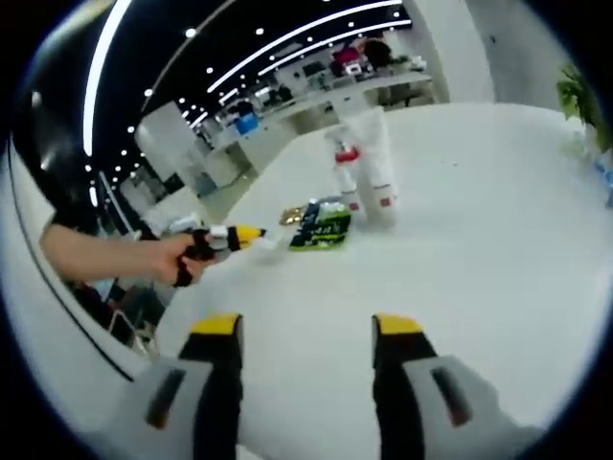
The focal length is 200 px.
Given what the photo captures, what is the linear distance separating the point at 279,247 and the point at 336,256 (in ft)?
0.442

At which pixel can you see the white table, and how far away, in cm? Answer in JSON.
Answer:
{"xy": [460, 250], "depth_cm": 22.3}

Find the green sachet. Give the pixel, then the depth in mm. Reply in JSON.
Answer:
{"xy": [322, 224], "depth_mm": 395}

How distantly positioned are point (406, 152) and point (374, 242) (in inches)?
12.10

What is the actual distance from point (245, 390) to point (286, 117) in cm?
295.3

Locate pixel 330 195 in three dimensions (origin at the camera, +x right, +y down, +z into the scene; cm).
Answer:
(5.5, -7.6, 46.5)

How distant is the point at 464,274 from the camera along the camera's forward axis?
0.197 m

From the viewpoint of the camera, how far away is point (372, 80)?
2.194 meters

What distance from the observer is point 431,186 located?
335 millimetres

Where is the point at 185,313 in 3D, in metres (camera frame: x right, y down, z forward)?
(-0.292, 0.208, 0.384)

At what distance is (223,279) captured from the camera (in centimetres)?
41.5

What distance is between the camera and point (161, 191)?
3.862 m

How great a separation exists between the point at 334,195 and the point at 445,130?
1.421 ft

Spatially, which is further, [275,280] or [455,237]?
[275,280]

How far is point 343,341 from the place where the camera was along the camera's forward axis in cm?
21.8

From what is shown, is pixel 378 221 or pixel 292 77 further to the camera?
pixel 292 77

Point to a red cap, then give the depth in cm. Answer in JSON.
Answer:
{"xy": [348, 154], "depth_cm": 28.9}

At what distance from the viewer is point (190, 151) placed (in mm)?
3483

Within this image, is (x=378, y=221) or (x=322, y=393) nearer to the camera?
(x=322, y=393)

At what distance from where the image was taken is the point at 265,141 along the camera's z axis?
2.645 m
